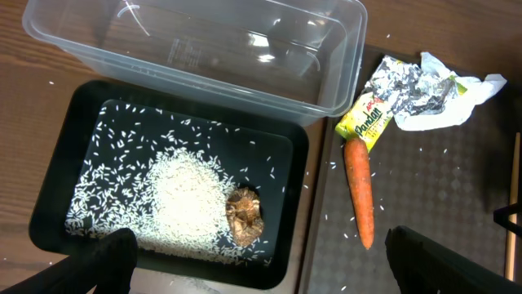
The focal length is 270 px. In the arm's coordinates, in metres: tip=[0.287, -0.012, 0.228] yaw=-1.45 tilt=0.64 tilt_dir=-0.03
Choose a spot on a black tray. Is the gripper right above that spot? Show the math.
Black tray: at (280, 137)
Spot straight below the gripper: (241, 208)
Error right in the picture ≈ 0.049 m
Error up in the picture ≈ 0.089 m
Picture right, in the arm's axes = (cos(yaw), sin(yaw)) = (cos(-1.45), sin(-1.45)) = (0.121, -0.993)
Picture up, in the arm's axes = (-sin(yaw), cos(yaw)) = (0.993, 0.121)
Move = error right · picture right + error up · picture up = 0.049 · (0.121, -0.993) + 0.089 · (0.993, 0.121) = (0.094, -0.038) m
New position = tip + move = (0.287, -0.012) + (0.094, -0.038) = (0.381, -0.050) m
Length of the move = √(0.094² + (-0.038)²) = 0.101 m
Lined up (within 0.02 m)? 0.101 ≥ 0.02, so no
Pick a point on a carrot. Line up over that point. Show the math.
Carrot: at (356, 151)
Spot straight below the gripper: (241, 208)
Error right in the picture ≈ 0.137 m
Error up in the picture ≈ 0.068 m
Picture right, in the arm's axes = (cos(yaw), sin(yaw)) = (cos(-1.45), sin(-1.45)) = (0.121, -0.993)
Picture up, in the arm's axes = (-sin(yaw), cos(yaw)) = (0.993, 0.121)
Move = error right · picture right + error up · picture up = 0.137 · (0.121, -0.993) + 0.068 · (0.993, 0.121) = (0.084, -0.128) m
New position = tip + move = (0.287, -0.012) + (0.084, -0.128) = (0.371, -0.140) m
Length of the move = √(0.084² + (-0.128)²) = 0.153 m
Already lined up (within 0.02 m)? 0.153 ≥ 0.02, so no
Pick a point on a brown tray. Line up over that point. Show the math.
Brown tray: at (441, 189)
Spot straight below the gripper: (241, 208)
Error right in the picture ≈ 0.268 m
Error up in the picture ≈ 0.024 m
Picture right, in the arm's axes = (cos(yaw), sin(yaw)) = (cos(-1.45), sin(-1.45)) = (0.121, -0.993)
Picture up, in the arm's axes = (-sin(yaw), cos(yaw)) = (0.993, 0.121)
Move = error right · picture right + error up · picture up = 0.268 · (0.121, -0.993) + 0.024 · (0.993, 0.121) = (0.056, -0.263) m
New position = tip + move = (0.287, -0.012) + (0.056, -0.263) = (0.343, -0.275) m
Length of the move = √(0.056² + (-0.263)²) = 0.269 m
Already lined up (within 0.02 m)? 0.269 ≥ 0.02, so no
